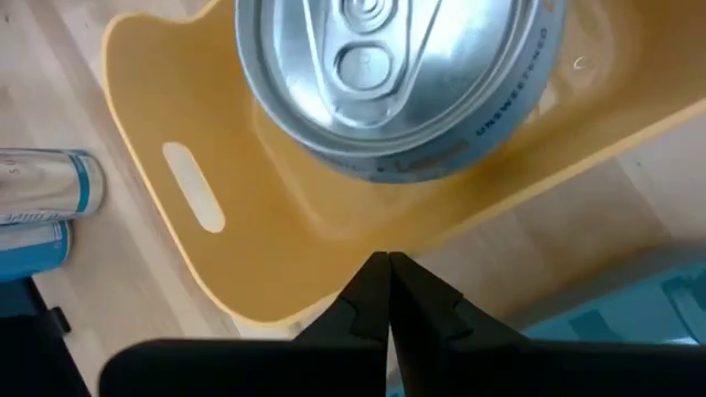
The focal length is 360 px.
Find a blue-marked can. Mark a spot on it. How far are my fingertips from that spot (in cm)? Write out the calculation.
Where the fingertips would meet: at (389, 262), depth ≈ 10.9 cm
Blue-marked can: at (52, 185), depth ≈ 23.9 cm
Ahead = object depth - fingertip depth = 23.9 - 10.9 = 13.0 cm
Right of the fingertips ≈ -21.4 cm
Down from the fingertips ≈ -2.9 cm
Distance = √(ahead² + right² + down²) = √(13.0² + (-21.4)² + (-2.9)²) = 25.2 cm
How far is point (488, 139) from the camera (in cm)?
6.5
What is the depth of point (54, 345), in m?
0.32
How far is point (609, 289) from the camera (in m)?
0.15
